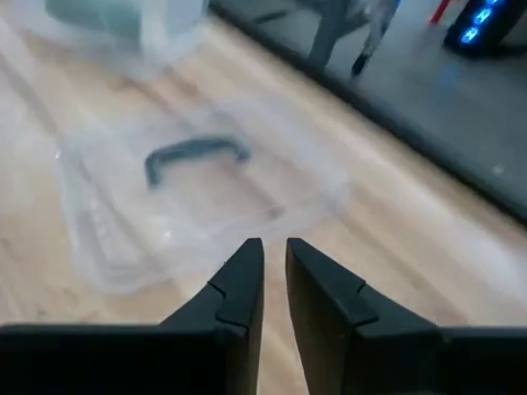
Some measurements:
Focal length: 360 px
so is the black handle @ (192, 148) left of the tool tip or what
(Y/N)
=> Y
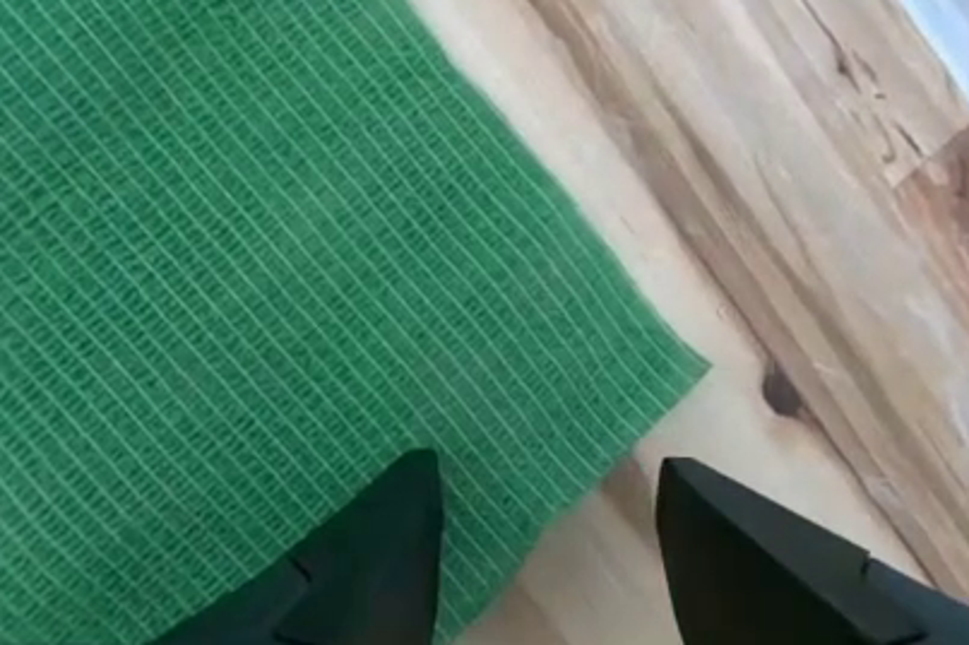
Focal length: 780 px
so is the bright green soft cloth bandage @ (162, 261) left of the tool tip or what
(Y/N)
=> Y
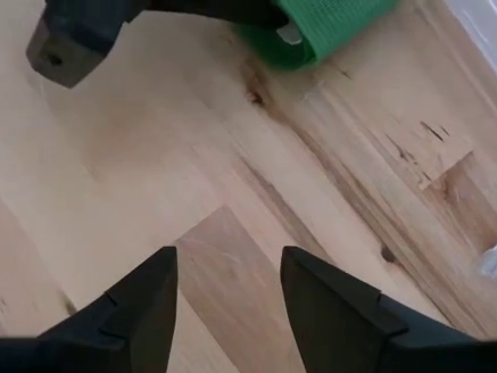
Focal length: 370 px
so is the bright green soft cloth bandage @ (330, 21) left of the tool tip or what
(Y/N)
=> N
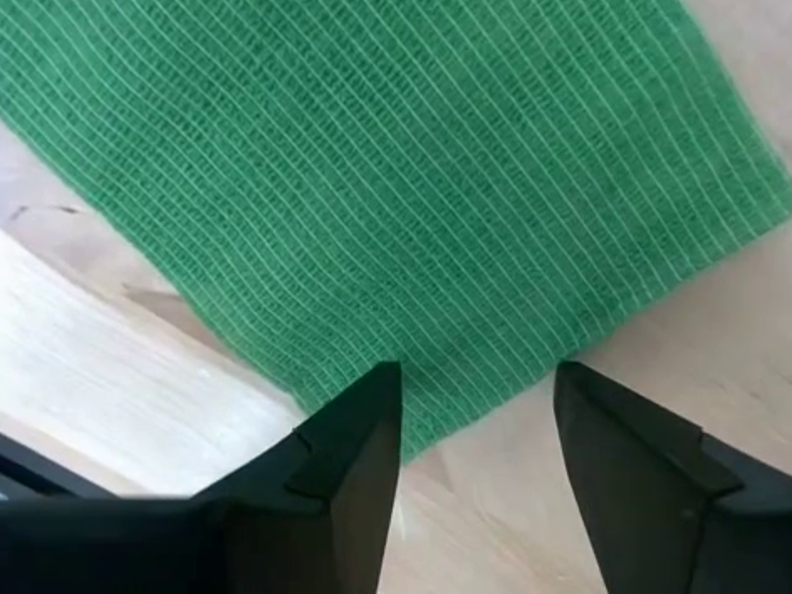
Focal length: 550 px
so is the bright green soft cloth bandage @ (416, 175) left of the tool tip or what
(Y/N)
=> Y
